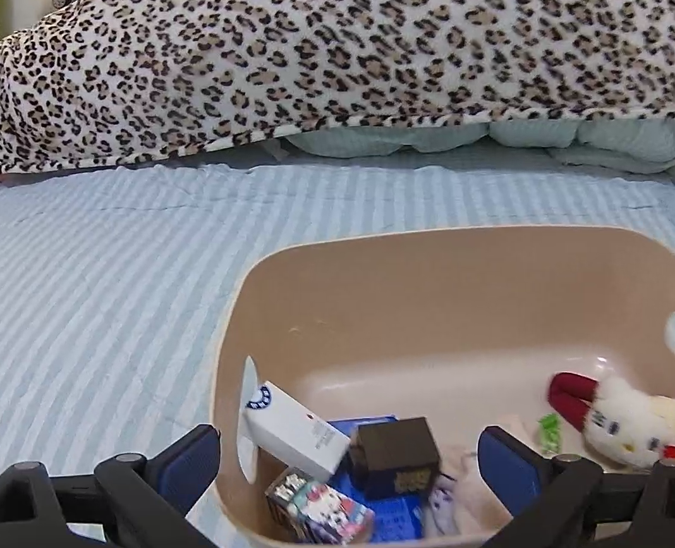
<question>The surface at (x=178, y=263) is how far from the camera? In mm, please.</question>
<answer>475 millimeters</answer>
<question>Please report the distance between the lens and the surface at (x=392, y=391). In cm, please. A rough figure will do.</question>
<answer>34 centimeters</answer>
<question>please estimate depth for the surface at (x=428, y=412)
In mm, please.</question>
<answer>322 millimeters</answer>
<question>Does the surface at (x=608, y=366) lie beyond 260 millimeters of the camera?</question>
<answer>yes</answer>
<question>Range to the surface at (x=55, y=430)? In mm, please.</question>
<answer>301 millimeters</answer>
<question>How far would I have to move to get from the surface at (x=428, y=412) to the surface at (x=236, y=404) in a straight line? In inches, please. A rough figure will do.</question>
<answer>6 inches</answer>
